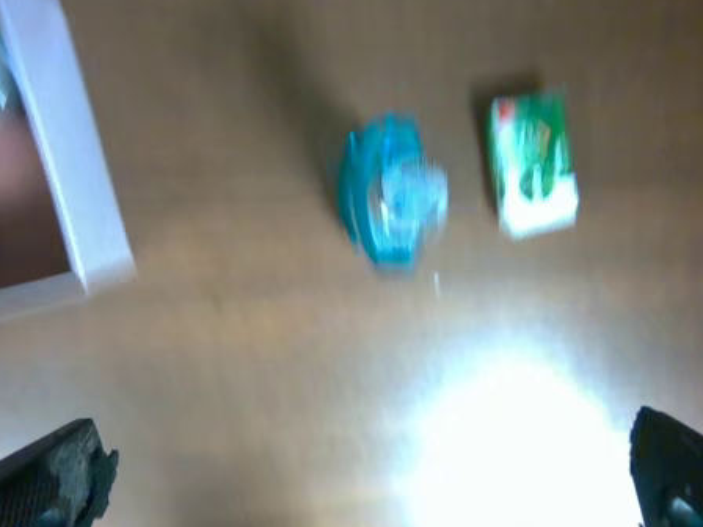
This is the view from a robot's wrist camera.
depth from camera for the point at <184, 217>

14.9 inches.

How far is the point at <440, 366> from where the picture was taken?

16.4 inches.

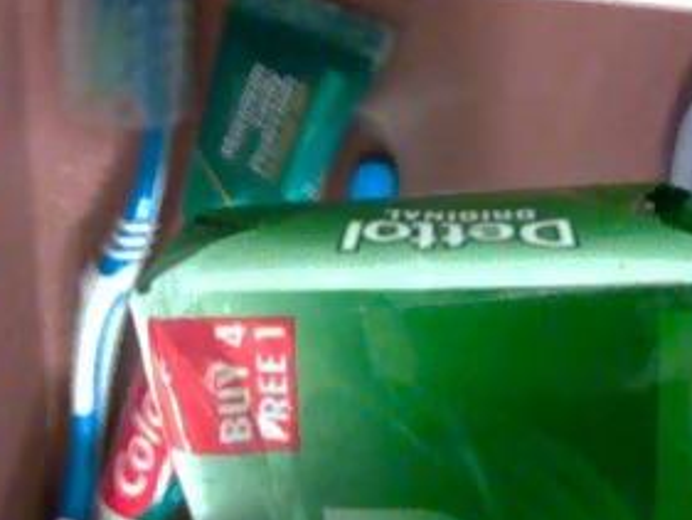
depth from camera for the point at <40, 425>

8.0 inches.

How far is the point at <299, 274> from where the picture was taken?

2.5 inches.

